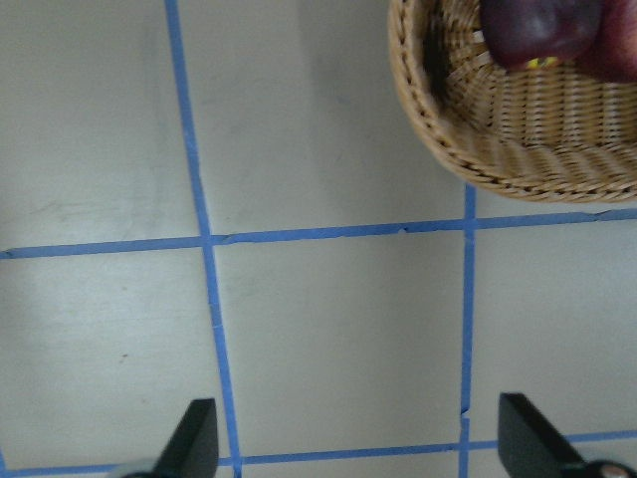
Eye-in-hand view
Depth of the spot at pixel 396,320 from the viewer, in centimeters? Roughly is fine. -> about 44cm
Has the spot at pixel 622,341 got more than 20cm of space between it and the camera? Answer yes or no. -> yes
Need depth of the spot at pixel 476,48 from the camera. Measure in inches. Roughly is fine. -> about 14in
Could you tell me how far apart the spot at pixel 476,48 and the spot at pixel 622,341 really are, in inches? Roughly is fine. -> about 12in
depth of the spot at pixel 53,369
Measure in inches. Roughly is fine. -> about 18in
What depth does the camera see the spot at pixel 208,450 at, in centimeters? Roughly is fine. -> about 13cm
